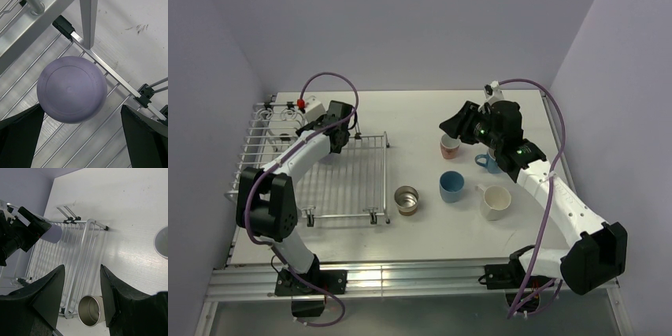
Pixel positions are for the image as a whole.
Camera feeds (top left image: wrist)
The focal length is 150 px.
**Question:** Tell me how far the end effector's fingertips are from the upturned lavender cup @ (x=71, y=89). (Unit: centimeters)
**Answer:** ~4.2 centimeters

